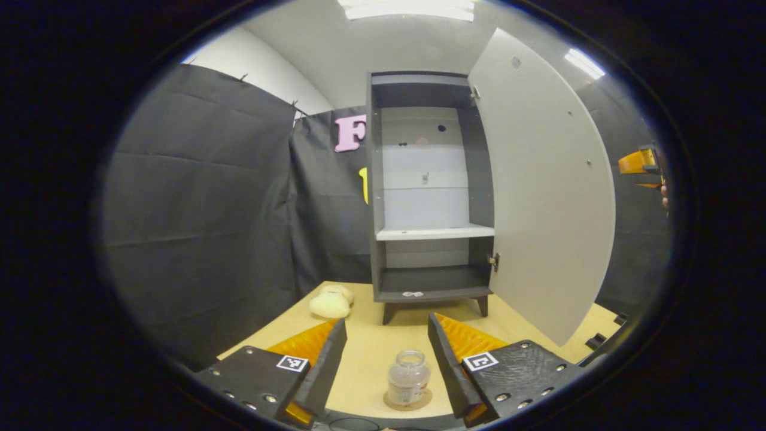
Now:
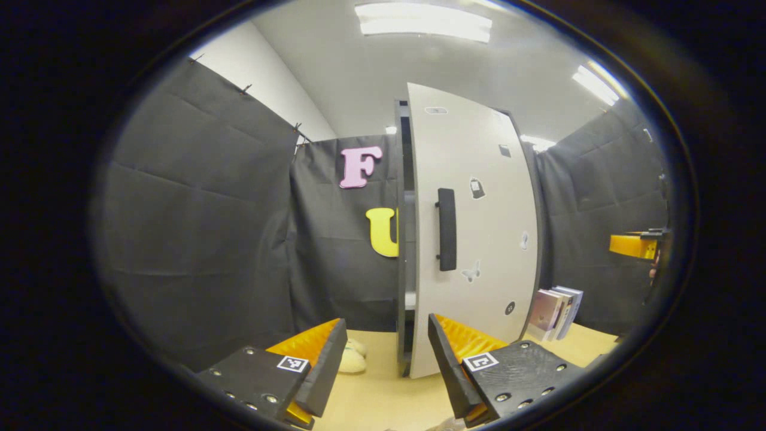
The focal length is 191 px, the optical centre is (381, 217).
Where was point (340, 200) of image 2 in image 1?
[335, 163]
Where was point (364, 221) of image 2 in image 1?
[357, 179]
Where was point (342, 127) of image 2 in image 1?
[338, 99]
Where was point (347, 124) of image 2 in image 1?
[342, 96]
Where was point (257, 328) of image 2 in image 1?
[259, 287]
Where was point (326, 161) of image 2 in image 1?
[322, 130]
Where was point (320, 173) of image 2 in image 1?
[317, 141]
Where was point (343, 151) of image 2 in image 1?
[337, 120]
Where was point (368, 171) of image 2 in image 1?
[360, 136]
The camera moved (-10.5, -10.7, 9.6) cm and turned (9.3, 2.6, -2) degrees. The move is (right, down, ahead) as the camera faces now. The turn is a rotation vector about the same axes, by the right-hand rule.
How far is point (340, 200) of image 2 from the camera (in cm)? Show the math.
Same point in image 1: (335, 163)
Lens distortion: too large to triangulate
Depth ≈ 117.1 cm
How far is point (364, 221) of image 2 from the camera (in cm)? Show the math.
Same point in image 1: (357, 179)
Lens distortion: small
Without the rotation = (357, 179) rotated by (-9.3, -2.6, 2) degrees = (349, 209)
Parallax in x = 349 − 364 = -15 px
Pixels from centre = 349 − 381 = -32 px
Depth = (focal length × move right − pixels from centre × move ahead) / parallax = (191 × (-10.5) − (-32) × 9.6) / (-15) = (-2005.5 − (-307.2)) / (-15) = -1698.3 / (-15) = 113.2 cm
